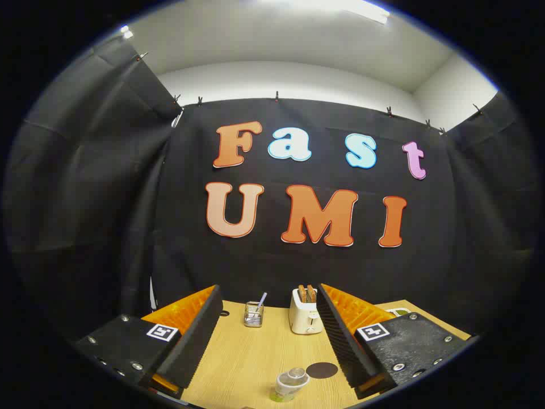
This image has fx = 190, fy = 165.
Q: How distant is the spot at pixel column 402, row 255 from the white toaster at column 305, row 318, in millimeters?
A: About 646 millimeters apart.
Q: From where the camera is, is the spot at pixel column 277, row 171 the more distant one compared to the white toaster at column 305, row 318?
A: Yes.
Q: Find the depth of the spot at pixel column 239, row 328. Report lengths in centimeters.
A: 52.1 centimeters, roughly.
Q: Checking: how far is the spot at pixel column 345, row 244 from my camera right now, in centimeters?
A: The spot at pixel column 345, row 244 sits about 78.4 centimeters away.
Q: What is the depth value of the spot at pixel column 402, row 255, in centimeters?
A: The camera is 76.6 centimeters from the spot at pixel column 402, row 255.
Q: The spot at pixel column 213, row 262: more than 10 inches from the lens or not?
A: Yes.
